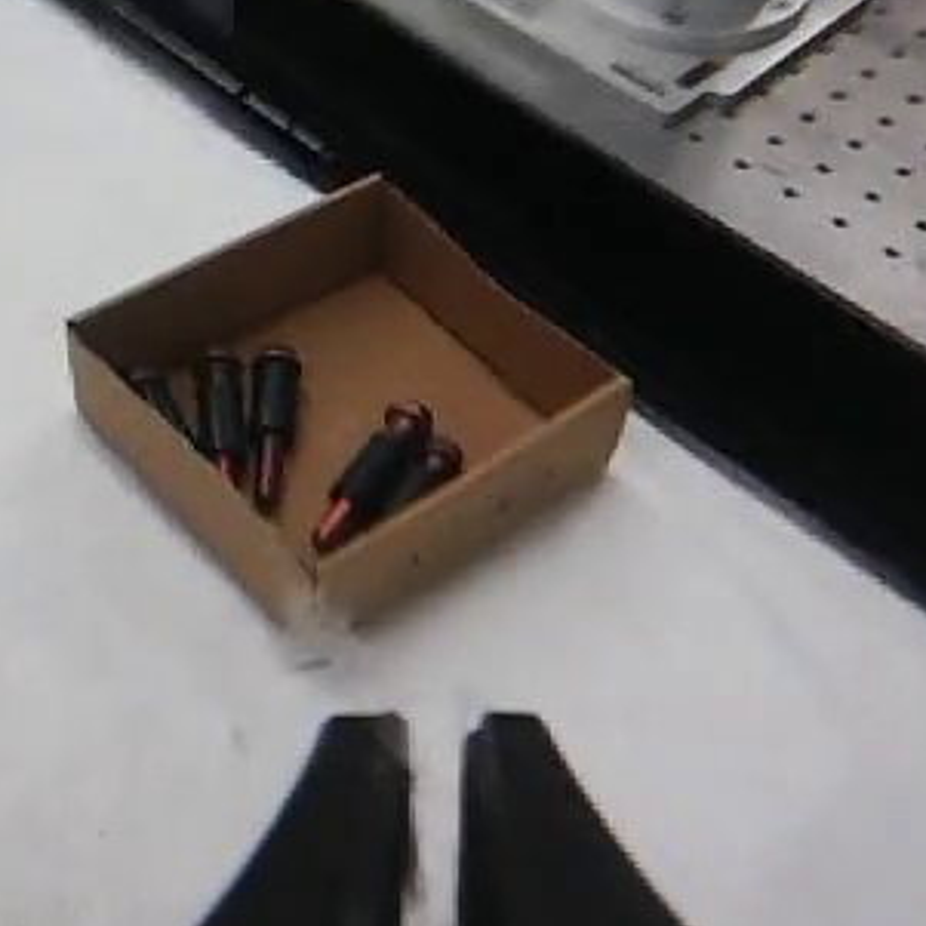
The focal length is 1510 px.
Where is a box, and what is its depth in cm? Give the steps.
Position in the image: (389, 312)
Endpoints: (168, 509), (499, 289)
Apparent size = √((499 − 168)² + (509 − 289)²) = 397 px
Physical size ≈ 15.5 cm
Depth = focal length × physical size ÷ apparent size = 1510 × 15.5 ÷ 397 = 59.0 cm
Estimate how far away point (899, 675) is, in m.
0.529
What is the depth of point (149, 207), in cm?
65.7
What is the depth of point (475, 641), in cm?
52.4
